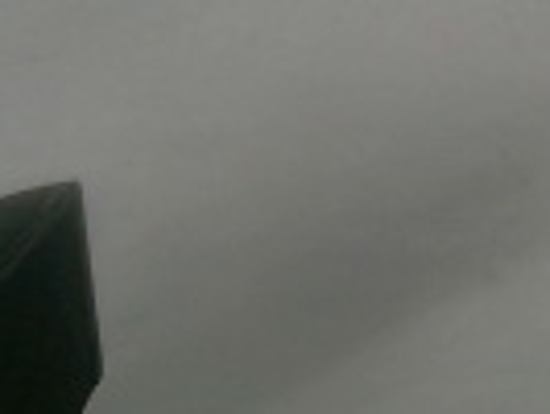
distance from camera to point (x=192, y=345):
148 mm
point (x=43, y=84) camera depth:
139 mm
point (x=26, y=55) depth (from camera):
139 mm
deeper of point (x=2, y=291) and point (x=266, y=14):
point (x=266, y=14)
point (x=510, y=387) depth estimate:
150 mm
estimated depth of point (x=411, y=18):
138 mm
